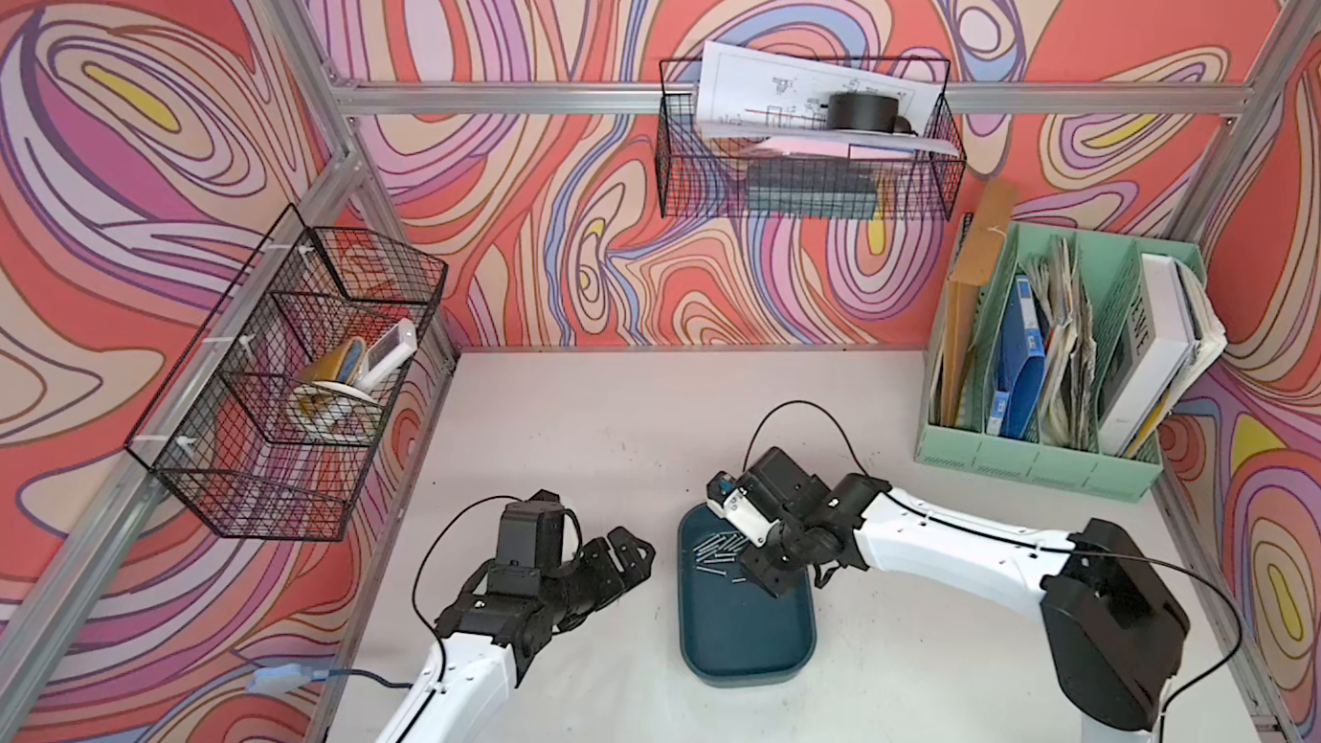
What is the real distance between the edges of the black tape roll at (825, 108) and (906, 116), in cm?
9.6
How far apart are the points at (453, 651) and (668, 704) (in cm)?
36.5
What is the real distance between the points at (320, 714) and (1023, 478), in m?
1.00
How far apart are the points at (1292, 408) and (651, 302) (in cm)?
91.9
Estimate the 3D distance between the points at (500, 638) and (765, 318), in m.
0.78
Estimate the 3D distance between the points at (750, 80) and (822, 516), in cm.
55.2
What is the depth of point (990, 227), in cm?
89.5
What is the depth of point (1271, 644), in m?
0.91
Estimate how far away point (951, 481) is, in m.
1.06
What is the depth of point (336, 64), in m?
0.89
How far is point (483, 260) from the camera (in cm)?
112.3
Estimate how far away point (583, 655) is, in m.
0.89
